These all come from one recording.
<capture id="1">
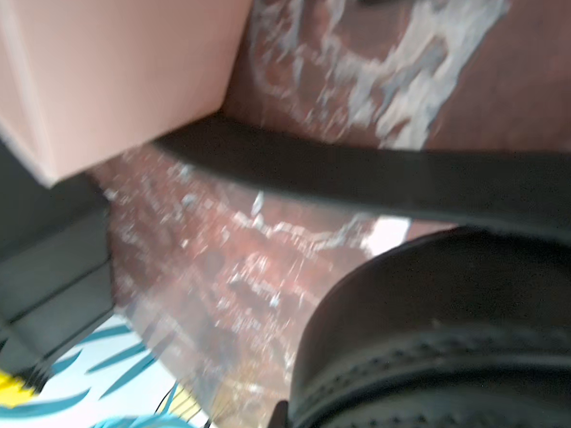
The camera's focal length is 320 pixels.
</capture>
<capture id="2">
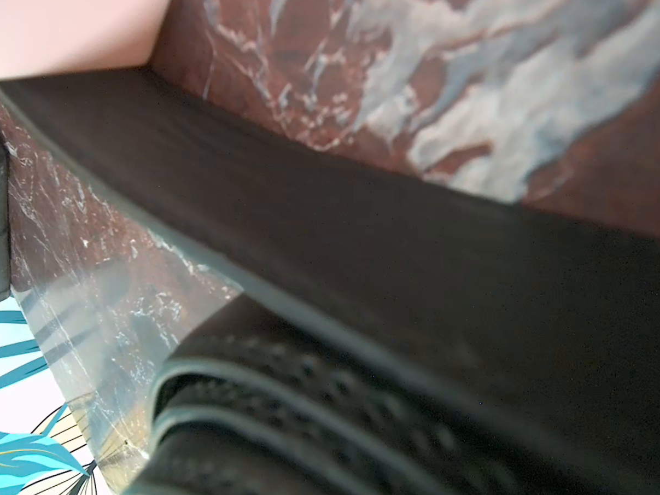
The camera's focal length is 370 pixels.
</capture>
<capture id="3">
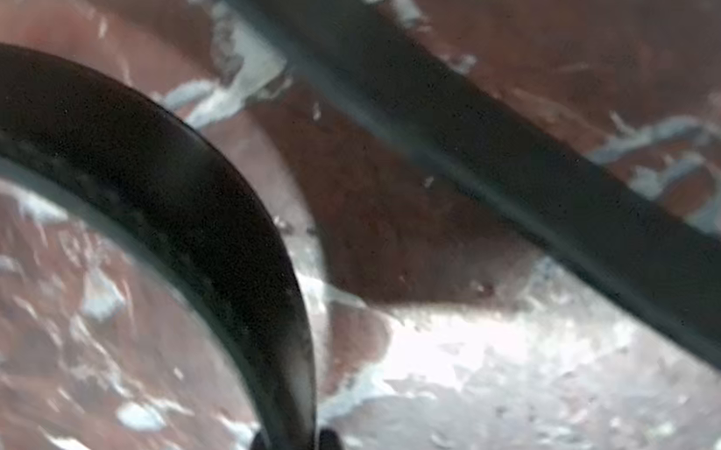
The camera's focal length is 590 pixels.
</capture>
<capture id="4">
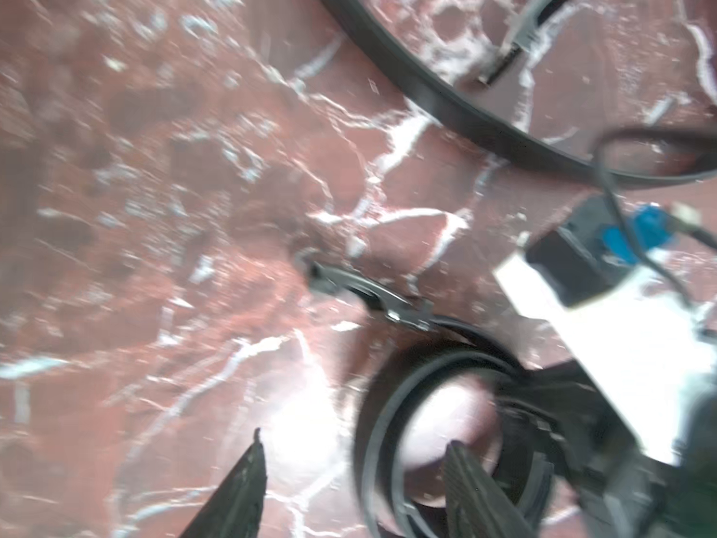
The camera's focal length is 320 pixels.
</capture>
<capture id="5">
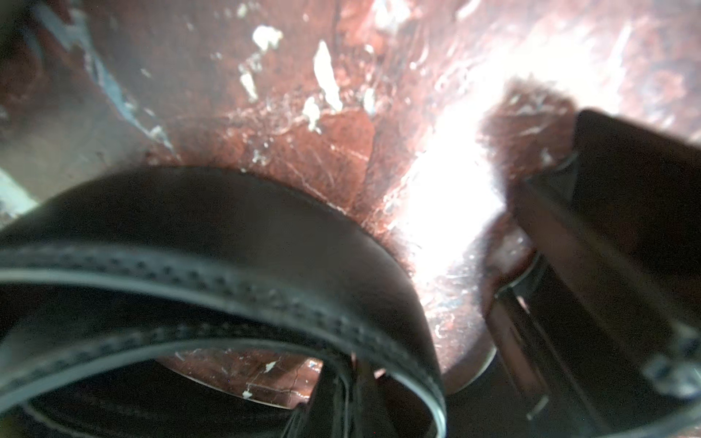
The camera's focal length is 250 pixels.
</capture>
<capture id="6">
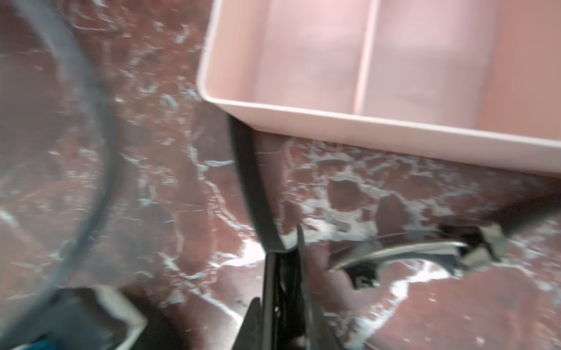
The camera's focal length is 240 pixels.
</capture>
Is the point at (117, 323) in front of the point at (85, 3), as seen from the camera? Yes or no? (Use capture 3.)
no
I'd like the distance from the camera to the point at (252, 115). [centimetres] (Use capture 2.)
7.6 centimetres
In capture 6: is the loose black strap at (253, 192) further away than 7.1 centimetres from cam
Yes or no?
yes
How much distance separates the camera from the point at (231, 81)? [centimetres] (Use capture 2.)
7.6 centimetres
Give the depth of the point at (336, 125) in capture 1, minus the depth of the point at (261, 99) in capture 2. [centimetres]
4.2 centimetres
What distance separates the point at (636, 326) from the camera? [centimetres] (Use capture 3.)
10.9 centimetres
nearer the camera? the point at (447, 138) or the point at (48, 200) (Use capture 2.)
the point at (447, 138)
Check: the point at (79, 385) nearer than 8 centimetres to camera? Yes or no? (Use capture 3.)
no
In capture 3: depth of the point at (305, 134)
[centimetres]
10.8 centimetres
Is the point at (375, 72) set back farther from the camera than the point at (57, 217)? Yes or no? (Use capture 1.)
no
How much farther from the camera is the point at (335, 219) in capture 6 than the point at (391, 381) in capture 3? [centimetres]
3.6 centimetres
